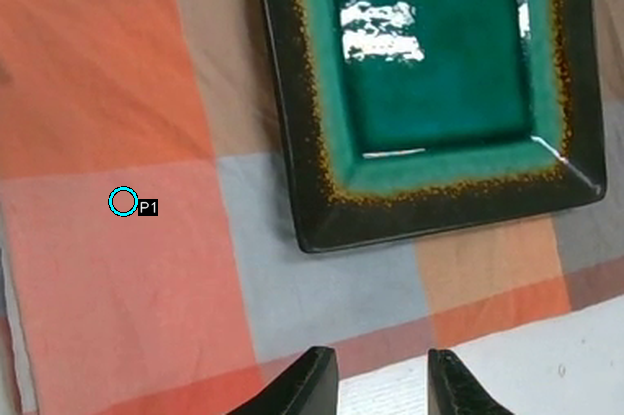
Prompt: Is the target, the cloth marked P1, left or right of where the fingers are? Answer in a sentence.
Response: Relative to the gripper, the cloth marked P1 is on the left.

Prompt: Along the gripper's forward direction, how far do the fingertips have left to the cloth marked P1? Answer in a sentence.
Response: The fingertips would draw level with the cloth marked P1 after a forward move of 13 centimeters.

